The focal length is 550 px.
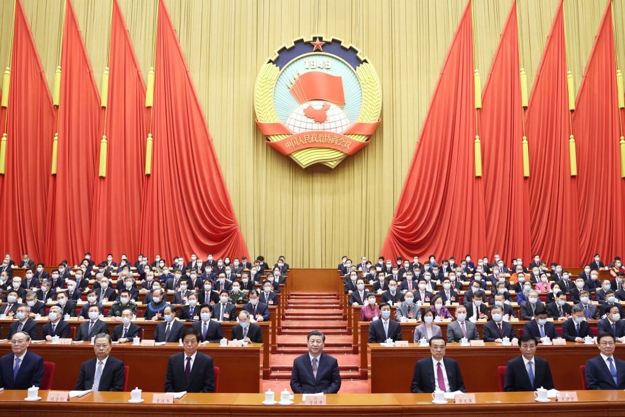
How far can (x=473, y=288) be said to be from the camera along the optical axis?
8781 mm

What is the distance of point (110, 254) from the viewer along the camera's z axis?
1256cm

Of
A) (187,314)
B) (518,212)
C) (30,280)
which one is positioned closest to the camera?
(187,314)

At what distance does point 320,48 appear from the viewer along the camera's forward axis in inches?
567

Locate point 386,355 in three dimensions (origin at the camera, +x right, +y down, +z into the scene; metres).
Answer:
(0.73, 1.46, 5.44)

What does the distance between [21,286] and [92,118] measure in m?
5.51

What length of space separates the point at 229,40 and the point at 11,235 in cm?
732

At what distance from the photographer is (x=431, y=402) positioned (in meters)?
3.35

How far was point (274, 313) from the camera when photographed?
26.4 feet

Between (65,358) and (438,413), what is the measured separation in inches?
153

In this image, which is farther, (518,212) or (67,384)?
(518,212)

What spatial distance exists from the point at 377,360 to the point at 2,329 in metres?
4.52

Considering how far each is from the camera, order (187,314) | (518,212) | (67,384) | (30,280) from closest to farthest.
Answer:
1. (67,384)
2. (187,314)
3. (30,280)
4. (518,212)

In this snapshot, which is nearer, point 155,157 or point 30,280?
point 30,280

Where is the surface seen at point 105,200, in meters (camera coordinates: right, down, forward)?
(-5.05, -0.19, 13.45)

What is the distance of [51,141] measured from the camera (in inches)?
551

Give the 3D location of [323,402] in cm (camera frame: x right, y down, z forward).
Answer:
(7, 117, 333)

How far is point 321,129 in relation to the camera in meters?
14.1

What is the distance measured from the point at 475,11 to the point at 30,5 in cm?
1182

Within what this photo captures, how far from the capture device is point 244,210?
1434 centimetres

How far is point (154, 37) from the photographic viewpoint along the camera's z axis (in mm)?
14500

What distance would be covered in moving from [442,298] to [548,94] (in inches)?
339

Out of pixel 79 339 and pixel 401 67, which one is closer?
pixel 79 339
